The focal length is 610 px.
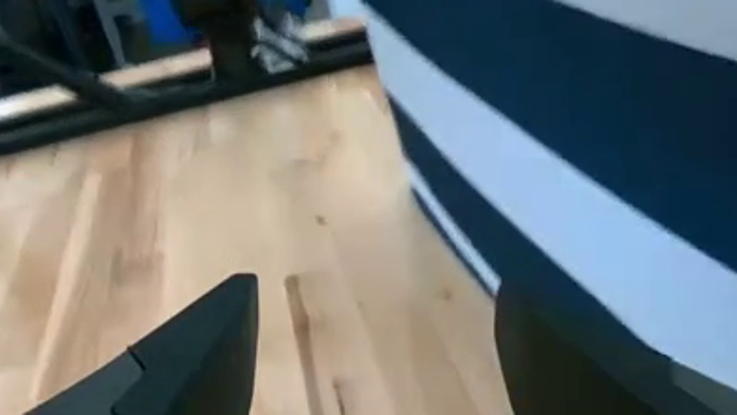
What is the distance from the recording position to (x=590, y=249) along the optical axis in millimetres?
252

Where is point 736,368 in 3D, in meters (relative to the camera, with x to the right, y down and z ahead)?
(0.114, 0.050, 0.199)

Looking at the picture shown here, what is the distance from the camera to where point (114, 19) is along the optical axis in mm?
2491

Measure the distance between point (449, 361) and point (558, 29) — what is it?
8.25 inches

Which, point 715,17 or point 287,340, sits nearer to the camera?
point 715,17

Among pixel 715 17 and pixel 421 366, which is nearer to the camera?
pixel 715 17

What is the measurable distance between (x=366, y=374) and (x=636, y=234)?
0.19 m

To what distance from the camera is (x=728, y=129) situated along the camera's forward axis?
0.16 m

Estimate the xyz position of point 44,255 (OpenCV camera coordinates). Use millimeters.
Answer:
(-275, 41, 498)

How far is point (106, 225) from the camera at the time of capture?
0.52m

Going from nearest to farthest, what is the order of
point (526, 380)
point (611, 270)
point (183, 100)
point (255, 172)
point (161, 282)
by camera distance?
point (526, 380), point (611, 270), point (161, 282), point (255, 172), point (183, 100)

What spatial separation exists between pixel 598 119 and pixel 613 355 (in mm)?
147

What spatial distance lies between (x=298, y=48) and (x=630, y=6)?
571mm

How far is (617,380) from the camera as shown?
0.240ft

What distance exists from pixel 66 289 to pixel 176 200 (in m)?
0.12

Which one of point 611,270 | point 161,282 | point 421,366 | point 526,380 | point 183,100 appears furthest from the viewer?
point 183,100

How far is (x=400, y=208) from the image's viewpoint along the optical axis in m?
0.48

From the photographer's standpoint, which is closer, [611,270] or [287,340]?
[611,270]

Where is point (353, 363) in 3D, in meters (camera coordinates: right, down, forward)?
(-0.010, 0.092, 0.362)

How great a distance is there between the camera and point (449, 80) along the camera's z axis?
12.44 inches

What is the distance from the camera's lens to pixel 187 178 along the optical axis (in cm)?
56.2

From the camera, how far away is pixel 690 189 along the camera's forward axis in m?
0.18

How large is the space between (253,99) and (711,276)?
0.56 m
